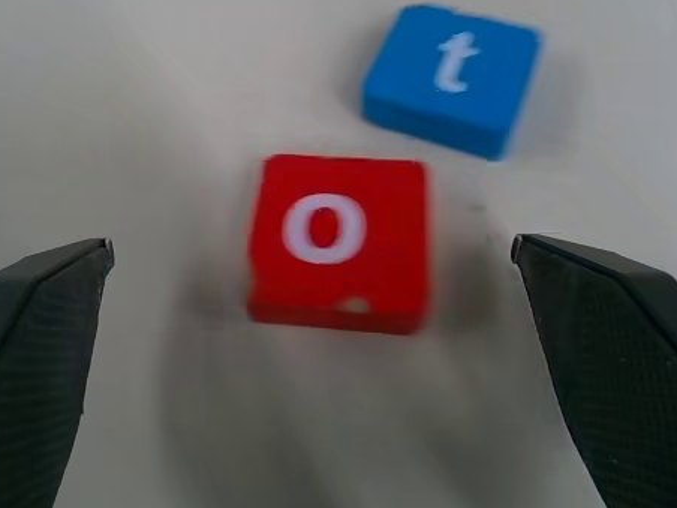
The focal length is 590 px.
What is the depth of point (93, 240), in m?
0.095
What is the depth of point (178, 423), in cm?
10.4
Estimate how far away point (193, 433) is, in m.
0.103
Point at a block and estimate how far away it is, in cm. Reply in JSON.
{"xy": [339, 240], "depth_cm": 10.6}
